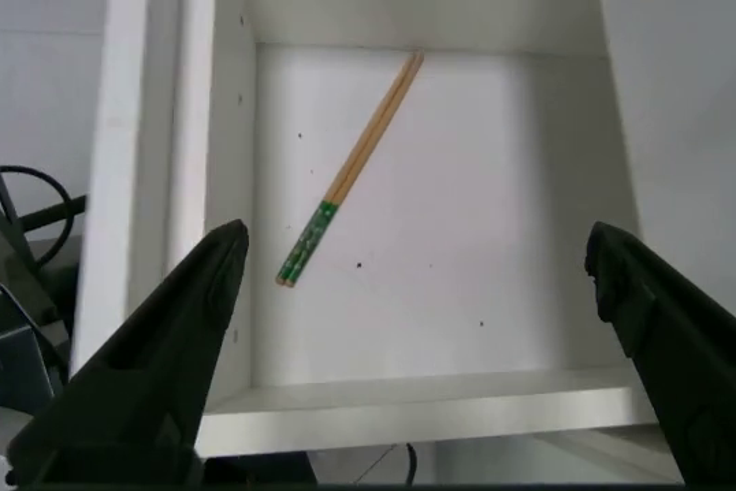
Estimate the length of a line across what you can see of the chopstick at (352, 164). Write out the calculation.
Actual size ≈ 22.0 cm
Endpoints: (283, 283), (419, 52)
Size in pixels = √((419 - 283)² + (283 - 52)²) = 268 px
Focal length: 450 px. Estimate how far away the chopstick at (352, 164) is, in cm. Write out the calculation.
Depth = focal length × actual size / size in pixels = 450 × 22.0 / 268 = 36.9 cm
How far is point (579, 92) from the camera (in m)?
0.374
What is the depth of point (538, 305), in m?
0.341
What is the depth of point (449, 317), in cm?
33.6
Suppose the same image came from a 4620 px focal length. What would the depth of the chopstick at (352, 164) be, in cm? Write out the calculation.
Depth = focal length × actual size / size in pixels = 4620 × 22.0 / 268 = 379.3 cm
